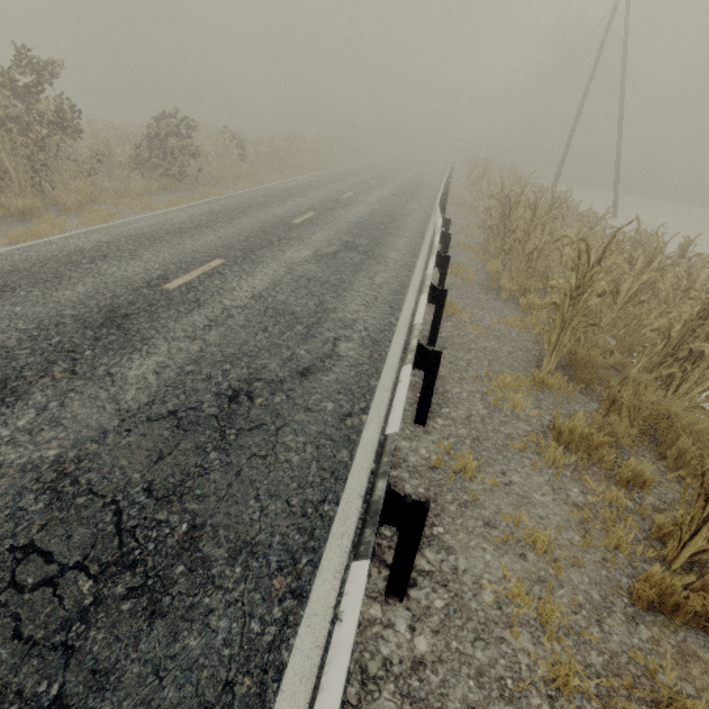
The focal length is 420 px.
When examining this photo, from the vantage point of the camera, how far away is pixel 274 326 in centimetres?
579

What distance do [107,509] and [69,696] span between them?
1.15m

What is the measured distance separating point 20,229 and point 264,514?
30.3 ft

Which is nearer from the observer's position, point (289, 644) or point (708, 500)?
point (289, 644)

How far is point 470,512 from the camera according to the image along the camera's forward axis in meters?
3.55

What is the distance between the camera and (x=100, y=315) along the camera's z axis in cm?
542

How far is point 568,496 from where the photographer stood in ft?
12.6

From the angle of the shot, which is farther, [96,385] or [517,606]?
[96,385]

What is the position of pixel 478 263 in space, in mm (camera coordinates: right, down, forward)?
(3249, -2370, 11054)

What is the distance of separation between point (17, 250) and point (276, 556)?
26.2ft

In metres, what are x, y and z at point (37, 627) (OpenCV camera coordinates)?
(-1.71, 1.47, 2.21)

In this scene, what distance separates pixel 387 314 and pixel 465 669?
5041mm

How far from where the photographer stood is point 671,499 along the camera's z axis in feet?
13.0

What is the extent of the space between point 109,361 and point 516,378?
5.02 metres

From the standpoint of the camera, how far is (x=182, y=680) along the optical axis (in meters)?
2.10

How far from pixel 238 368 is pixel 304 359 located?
0.80 meters

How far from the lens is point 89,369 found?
434 centimetres

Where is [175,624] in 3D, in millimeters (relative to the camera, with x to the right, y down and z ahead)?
(-1010, 1531, 2323)

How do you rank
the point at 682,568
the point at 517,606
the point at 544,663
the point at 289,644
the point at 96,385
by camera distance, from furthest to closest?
the point at 96,385 > the point at 682,568 > the point at 517,606 > the point at 544,663 > the point at 289,644

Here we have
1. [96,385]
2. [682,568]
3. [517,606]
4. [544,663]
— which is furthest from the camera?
[96,385]
